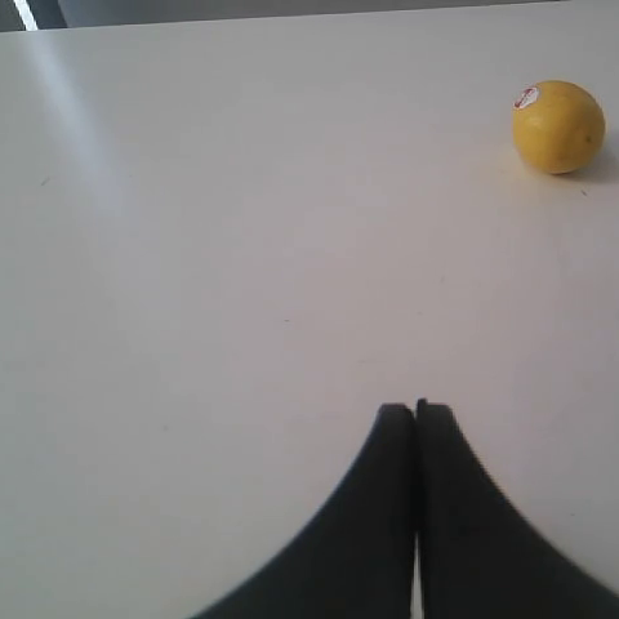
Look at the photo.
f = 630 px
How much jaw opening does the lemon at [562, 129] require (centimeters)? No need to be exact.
6 centimeters
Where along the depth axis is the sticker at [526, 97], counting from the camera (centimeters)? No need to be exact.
40 centimeters
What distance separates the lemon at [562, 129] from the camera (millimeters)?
382 millimeters
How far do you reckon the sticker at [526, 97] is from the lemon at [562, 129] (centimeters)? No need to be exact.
3 centimeters
